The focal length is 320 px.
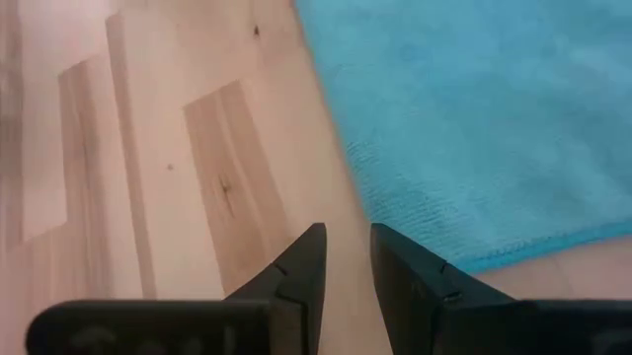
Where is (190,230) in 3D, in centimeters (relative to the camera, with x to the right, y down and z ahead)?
(-6.3, 2.5, 16.0)

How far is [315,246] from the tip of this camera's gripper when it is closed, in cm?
2.7

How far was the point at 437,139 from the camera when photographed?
13.8 cm

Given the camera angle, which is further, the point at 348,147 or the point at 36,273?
the point at 36,273

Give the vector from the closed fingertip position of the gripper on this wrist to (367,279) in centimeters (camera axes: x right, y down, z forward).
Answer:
(1.1, 2.3, 2.3)

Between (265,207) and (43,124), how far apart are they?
175 millimetres

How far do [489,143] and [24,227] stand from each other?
0.258 m

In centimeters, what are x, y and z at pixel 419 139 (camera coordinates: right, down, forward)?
(4.5, -1.8, 14.0)

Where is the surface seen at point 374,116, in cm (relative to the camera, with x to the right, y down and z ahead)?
(2.7, -2.9, 14.9)

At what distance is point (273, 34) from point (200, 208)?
104mm

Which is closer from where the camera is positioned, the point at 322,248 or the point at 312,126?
the point at 322,248

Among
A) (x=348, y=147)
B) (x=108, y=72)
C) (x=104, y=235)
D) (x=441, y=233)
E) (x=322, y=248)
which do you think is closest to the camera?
(x=322, y=248)

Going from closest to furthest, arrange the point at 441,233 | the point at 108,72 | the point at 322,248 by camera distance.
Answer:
1. the point at 322,248
2. the point at 441,233
3. the point at 108,72

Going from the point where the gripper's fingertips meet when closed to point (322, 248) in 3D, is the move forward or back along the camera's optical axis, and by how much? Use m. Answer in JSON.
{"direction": "back", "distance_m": 0.024}

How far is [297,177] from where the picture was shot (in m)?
0.153

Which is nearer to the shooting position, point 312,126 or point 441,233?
point 441,233

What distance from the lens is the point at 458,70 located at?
145mm

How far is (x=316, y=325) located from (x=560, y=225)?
0.330ft

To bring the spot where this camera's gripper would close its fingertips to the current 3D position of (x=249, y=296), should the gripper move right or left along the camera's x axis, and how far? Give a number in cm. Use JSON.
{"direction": "left", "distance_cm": 2.3}

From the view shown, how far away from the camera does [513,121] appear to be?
0.132m

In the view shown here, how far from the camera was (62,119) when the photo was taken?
20.8 centimetres

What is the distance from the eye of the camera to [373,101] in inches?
5.97

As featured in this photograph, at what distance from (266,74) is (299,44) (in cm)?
2.4

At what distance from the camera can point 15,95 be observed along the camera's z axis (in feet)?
0.746

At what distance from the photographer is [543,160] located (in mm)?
125

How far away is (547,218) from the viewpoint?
119mm

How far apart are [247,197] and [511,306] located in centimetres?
13.0
